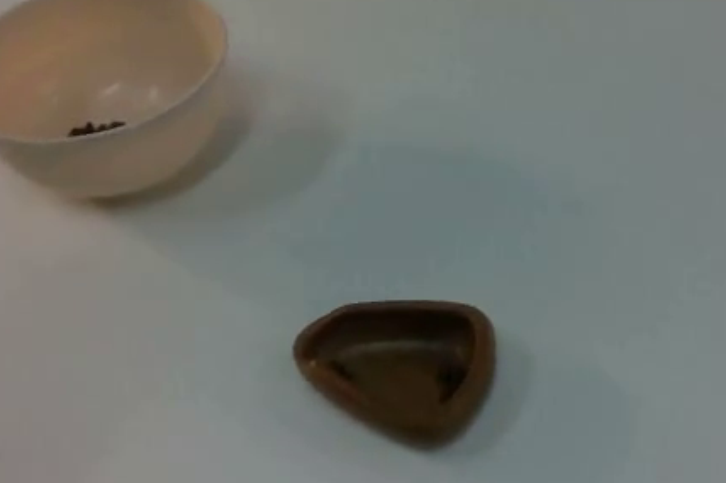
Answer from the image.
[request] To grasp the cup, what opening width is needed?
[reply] approximately 89 mm
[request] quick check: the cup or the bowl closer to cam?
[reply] the cup
